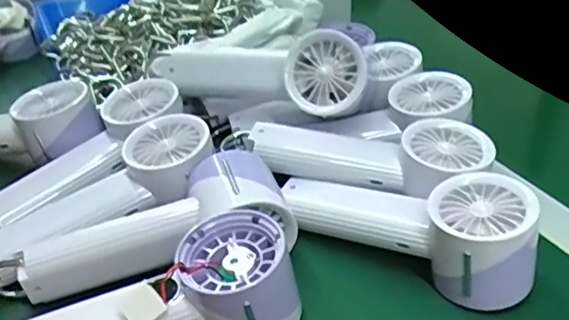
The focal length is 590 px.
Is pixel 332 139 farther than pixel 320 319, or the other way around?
pixel 332 139

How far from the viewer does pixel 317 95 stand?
44.2cm

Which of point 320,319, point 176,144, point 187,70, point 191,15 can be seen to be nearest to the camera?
point 320,319

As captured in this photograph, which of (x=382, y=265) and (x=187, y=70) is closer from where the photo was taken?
(x=382, y=265)

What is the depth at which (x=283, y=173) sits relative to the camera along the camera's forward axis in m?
0.430

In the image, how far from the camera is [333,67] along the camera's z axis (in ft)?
1.435

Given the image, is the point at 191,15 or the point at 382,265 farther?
the point at 191,15

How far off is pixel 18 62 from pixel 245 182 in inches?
16.28

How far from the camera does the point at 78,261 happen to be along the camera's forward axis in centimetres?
36.5

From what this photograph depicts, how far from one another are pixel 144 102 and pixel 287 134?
12.0 centimetres

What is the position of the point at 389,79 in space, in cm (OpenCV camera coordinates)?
(8.4, -6.5, 47.7)

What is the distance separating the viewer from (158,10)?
2.016 feet

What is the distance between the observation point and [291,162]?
1.435 ft

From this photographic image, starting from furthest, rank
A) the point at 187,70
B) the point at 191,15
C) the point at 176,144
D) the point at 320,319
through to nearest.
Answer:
1. the point at 191,15
2. the point at 187,70
3. the point at 176,144
4. the point at 320,319

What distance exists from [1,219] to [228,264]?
184 millimetres

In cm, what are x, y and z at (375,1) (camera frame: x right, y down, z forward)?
(22.9, -40.2, 149.1)

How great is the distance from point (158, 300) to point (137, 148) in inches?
5.57

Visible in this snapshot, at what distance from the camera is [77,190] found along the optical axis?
1.398 ft

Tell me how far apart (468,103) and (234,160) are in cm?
18.3

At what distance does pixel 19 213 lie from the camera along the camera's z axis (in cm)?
41.7

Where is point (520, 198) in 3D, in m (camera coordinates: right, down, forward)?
(0.141, 0.023, 0.354)

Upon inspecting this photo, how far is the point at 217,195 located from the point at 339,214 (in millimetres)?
83

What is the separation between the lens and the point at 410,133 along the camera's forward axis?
0.419m
